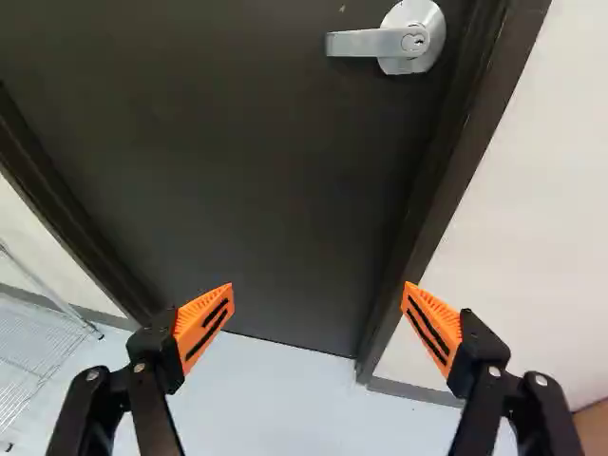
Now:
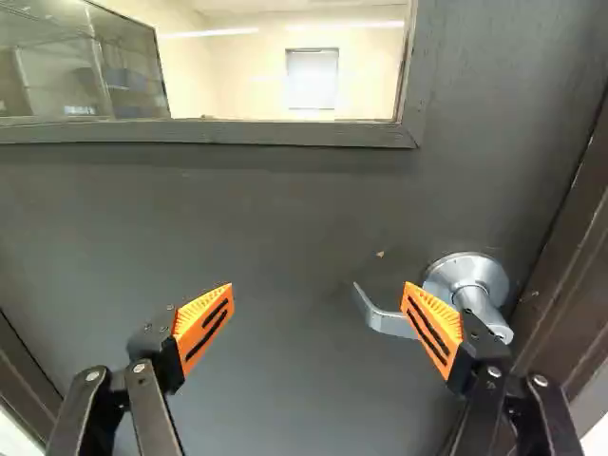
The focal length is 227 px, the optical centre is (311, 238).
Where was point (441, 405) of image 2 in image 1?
[392, 184]
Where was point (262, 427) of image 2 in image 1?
[259, 230]
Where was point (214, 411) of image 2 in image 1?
[221, 218]
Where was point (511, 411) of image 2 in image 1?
on the gripper
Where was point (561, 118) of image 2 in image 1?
out of view
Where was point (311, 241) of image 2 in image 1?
out of view
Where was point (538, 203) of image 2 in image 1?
out of view
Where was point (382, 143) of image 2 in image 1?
out of view
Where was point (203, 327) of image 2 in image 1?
on the gripper
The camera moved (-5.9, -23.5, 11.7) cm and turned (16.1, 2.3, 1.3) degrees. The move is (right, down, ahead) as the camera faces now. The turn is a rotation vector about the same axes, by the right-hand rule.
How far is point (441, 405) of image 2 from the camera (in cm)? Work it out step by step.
Match in image 1: (392, 184)
Lens distortion: small
With the camera's turn undone = (392, 184) rotated by (-16.1, -2.3, -1.3) degrees = (379, 247)
Parallax in y = 247 − 405 = -158 px
Pixels from centre = 247 − 238 = 9 px
Depth = (focal length × move down − pixels from centre × move ahead) ÷ parallax = (227 × (-23.5) − 9 × 11.7) ÷ (-158) = (-5334.5 − 105.3) ÷ (-158) = -5439.8 ÷ (-158) = 34.4 cm
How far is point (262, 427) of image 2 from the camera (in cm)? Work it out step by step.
Match in image 1: (259, 230)
Lens distortion: small
With the camera's turn undone = (259, 230) rotated by (-16.1, -2.3, -1.3) degrees = (248, 297)
Parallax in y = 297 − 427 = -130 px
Pixels from centre = 297 − 238 = 59 px
Depth = (focal length × move down − pixels from centre × move ahead) ÷ parallax = (227 × (-23.5) − 59 × 11.7) ÷ (-130) = (-5334.5 − 690.3) ÷ (-130) = -6024.8 ÷ (-130) = 46.3 cm
